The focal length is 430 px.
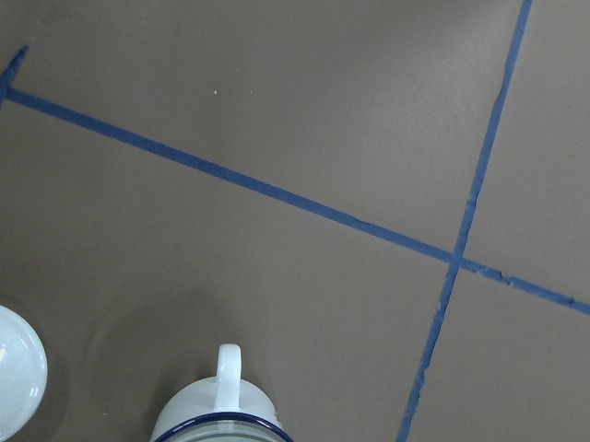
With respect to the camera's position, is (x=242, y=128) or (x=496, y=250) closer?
(x=242, y=128)

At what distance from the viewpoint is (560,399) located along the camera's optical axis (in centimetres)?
39.5

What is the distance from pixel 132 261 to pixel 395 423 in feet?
0.835

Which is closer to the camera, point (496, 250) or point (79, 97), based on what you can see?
point (79, 97)

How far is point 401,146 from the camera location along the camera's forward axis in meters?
0.379

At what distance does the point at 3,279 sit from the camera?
12.38 inches

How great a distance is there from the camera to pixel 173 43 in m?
0.348

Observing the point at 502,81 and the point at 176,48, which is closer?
the point at 176,48

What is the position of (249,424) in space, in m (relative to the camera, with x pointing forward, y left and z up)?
(0.248, 0.027, -0.117)

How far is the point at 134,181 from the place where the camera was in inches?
13.19

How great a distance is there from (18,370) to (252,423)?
177 millimetres

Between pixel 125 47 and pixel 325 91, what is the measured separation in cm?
16.6

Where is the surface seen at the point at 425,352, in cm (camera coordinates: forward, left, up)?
(37.2, -11.3, -11.2)

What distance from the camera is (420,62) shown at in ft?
1.274

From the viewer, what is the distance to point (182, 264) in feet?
1.110

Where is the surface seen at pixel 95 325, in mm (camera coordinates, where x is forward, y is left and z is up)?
(324, 151, -77)

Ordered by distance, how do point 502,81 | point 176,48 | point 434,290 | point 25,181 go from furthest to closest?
point 502,81 > point 434,290 > point 176,48 > point 25,181

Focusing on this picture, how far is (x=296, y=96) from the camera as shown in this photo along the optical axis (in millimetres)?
364

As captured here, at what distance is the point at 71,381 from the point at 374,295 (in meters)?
0.246

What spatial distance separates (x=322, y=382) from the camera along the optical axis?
35.4 centimetres

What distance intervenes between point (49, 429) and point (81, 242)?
139 mm

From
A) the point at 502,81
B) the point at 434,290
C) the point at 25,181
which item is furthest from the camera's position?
the point at 502,81

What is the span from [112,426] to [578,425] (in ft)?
1.347
